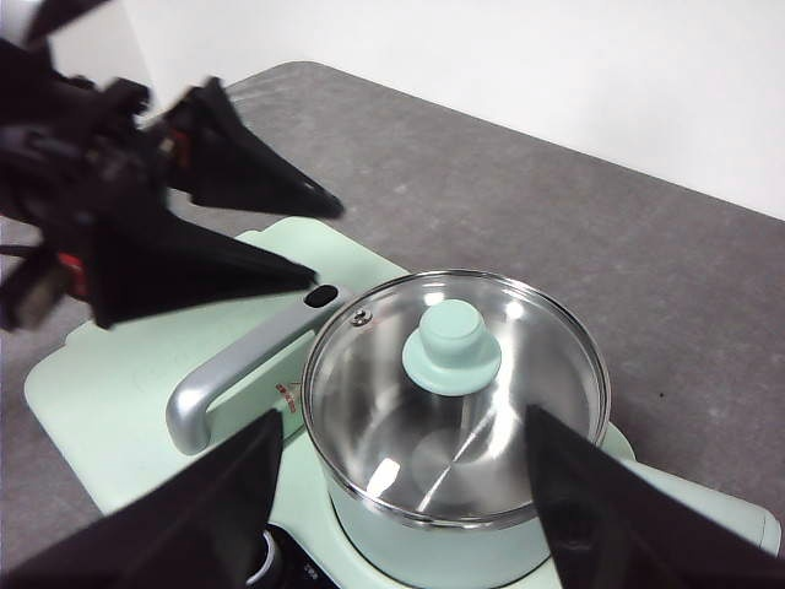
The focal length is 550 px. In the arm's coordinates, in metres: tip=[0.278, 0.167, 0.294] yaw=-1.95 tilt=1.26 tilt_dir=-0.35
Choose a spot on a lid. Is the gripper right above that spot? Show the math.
Lid: pixel (426, 371)
Going straight down, the gripper lands: below the image
Offset right in the image ≈ 0.003 m
Offset up in the image ≈ 0.104 m
Image right, in the arm's axes = (cos(yaw), sin(yaw)) = (cos(-1.95), sin(-1.95)) = (-0.370, -0.929)
Image up, in the arm's axes = (-sin(yaw), cos(yaw)) = (0.929, -0.370)
Move = offset right × image right + offset up × image up = 0.003 × (-0.370, -0.929) + 0.104 × (0.929, -0.370) = (0.096, -0.041) m
New position = tip + move = (0.278, 0.167) + (0.096, -0.041) = (0.374, 0.126) m
Length of the move = √(0.096² + (-0.041)²) = 0.104 m
Lined up (within 0.02 m)? 0.104 ≥ 0.02, so no
